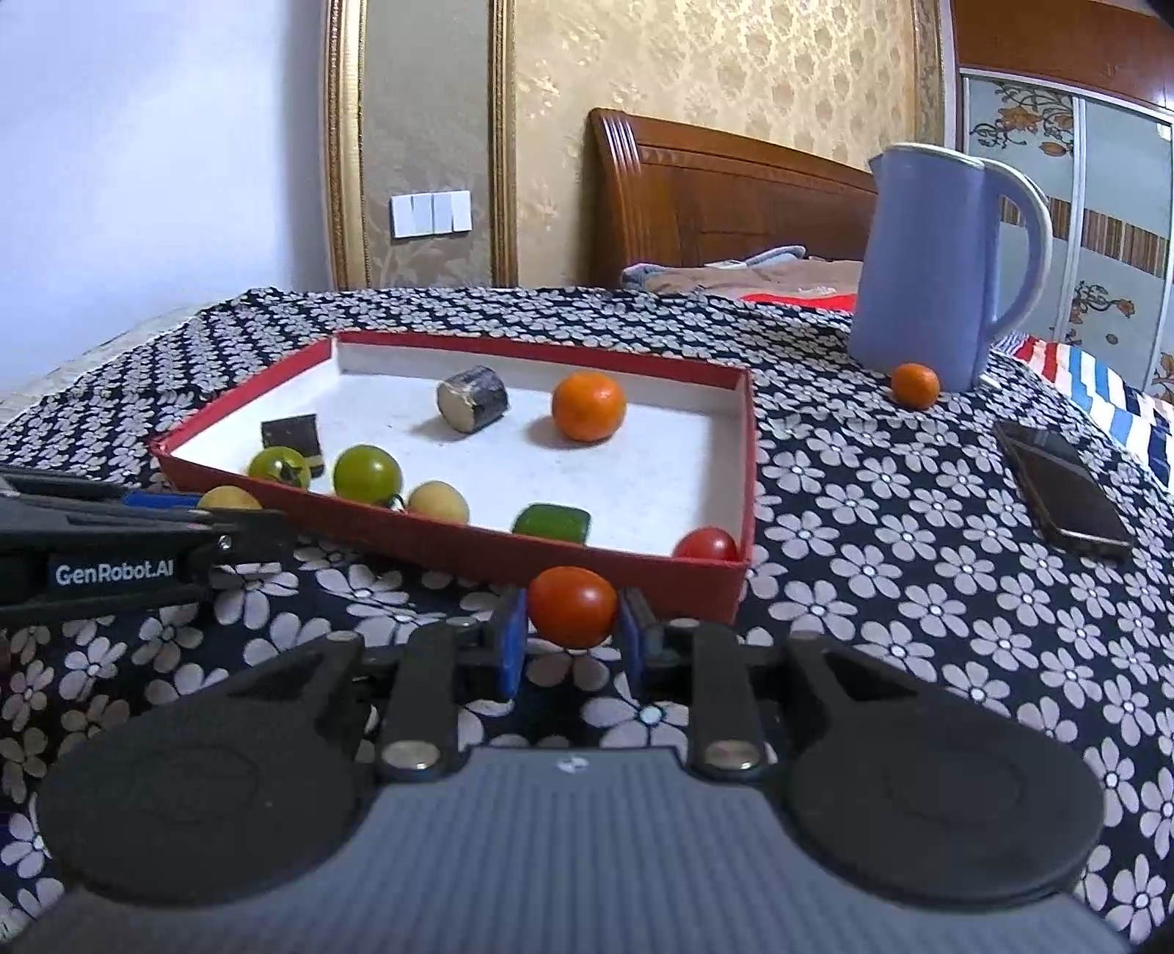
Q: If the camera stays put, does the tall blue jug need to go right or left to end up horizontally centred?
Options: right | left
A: left
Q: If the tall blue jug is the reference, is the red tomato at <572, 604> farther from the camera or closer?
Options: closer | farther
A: closer
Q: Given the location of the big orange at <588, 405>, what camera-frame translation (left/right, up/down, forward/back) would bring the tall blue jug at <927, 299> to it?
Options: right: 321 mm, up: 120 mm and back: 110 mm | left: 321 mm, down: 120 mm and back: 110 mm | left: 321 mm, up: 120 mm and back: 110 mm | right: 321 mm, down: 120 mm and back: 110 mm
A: left: 321 mm, down: 120 mm and back: 110 mm
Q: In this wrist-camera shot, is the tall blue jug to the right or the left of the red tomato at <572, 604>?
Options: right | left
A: right
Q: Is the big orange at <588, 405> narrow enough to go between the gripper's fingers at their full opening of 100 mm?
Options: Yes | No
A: Yes
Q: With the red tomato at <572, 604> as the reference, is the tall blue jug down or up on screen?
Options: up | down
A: up
